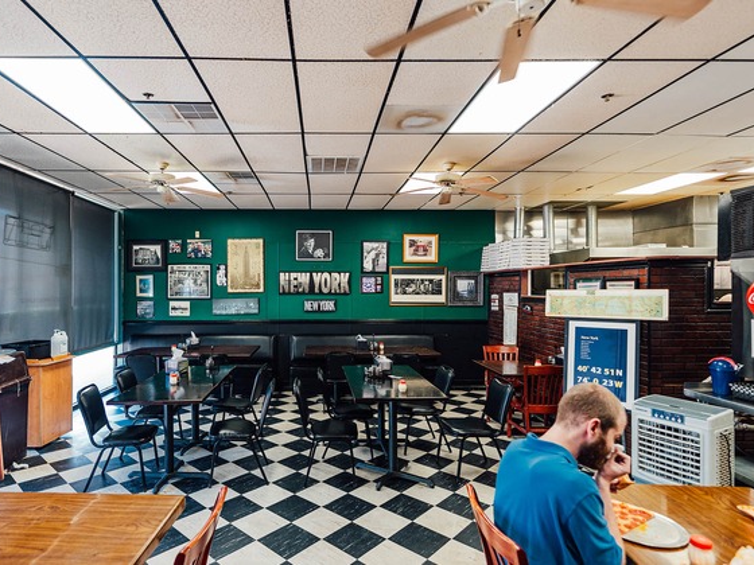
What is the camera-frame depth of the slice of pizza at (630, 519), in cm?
151.0
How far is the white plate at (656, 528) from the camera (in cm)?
138.7
